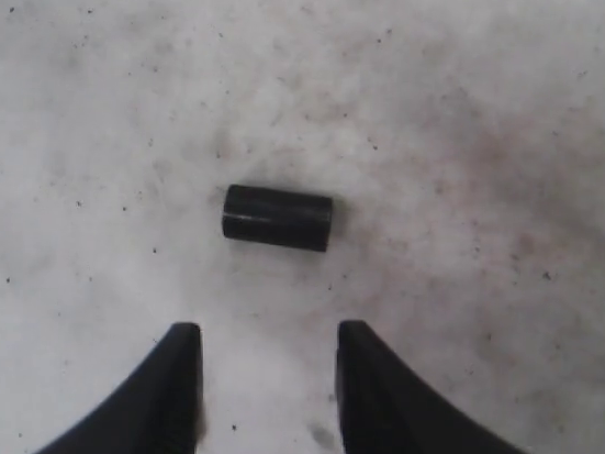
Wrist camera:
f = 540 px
Question: Does the width of the short black sleeve exceed 1.4 inches? Write 1 for yes and 0 for no.
Answer: 0

